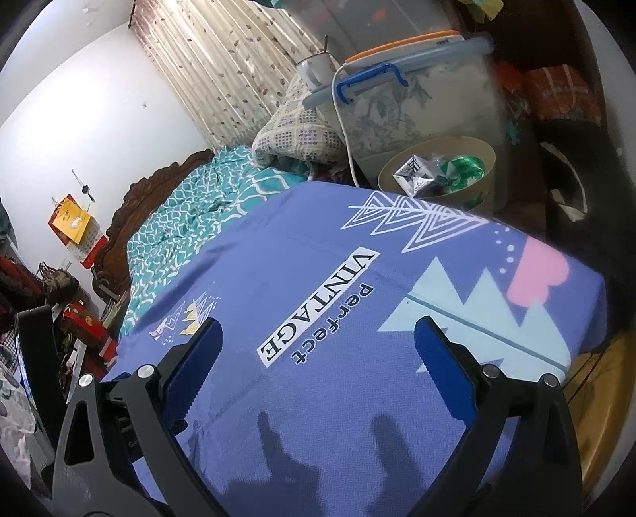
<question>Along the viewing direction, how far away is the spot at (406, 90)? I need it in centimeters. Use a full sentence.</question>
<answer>Relative to the camera, the spot at (406, 90) sits at a depth of 36.4 cm.</answer>
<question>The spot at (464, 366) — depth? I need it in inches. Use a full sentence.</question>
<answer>The camera is separated from the spot at (464, 366) by 2.7 in.</answer>
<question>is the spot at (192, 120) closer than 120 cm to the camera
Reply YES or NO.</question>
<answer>NO</answer>
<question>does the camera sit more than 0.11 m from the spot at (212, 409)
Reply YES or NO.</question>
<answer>YES</answer>
